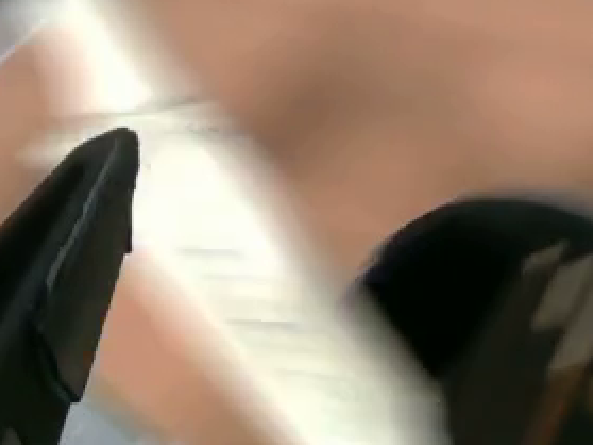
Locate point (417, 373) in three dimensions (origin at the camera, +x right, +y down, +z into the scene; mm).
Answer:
(52, 65, 302)

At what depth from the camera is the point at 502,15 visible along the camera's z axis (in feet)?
2.54

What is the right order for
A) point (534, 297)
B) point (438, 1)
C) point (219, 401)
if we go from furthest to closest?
point (438, 1), point (219, 401), point (534, 297)

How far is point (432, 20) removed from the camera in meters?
0.81

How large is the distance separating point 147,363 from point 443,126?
0.36 meters

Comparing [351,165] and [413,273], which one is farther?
[351,165]

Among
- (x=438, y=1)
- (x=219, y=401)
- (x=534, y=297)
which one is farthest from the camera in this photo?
(x=438, y=1)

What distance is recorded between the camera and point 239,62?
891 mm

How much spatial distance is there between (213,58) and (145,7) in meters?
0.21

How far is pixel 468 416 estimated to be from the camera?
280mm

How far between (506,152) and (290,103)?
0.27 m

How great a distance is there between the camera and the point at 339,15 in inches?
34.42

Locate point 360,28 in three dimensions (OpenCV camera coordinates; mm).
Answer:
(79, -243, 852)

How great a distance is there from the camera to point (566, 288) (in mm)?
299

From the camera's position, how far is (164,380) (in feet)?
1.97

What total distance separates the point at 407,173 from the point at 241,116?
9.31 inches

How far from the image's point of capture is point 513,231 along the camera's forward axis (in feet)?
1.06

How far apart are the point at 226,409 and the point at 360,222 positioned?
0.20 metres

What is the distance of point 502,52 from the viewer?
73.1cm

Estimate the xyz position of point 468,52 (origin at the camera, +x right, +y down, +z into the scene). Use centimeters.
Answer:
(19.1, -19.0, 75.0)

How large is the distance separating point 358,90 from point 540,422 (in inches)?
21.63

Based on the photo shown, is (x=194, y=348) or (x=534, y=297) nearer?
(x=534, y=297)
